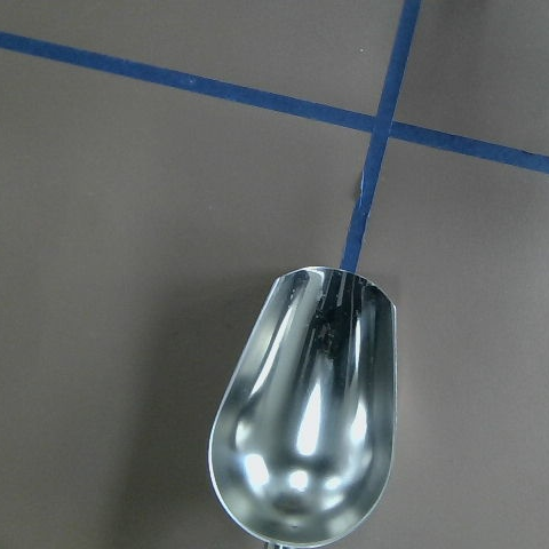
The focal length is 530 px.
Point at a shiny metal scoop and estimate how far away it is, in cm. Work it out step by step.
Pixel: (304, 423)
Edges: (223, 400), (395, 414)
Apparent size = √((395 - 223)² + (414 - 400)²) = 173 px
Physical size ≈ 9.7 cm
Depth = focal length × physical size / apparent size = 530 × 9.7 / 173 = 29.7 cm
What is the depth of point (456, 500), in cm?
31.8
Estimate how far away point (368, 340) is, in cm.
30.7
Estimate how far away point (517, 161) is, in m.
0.32
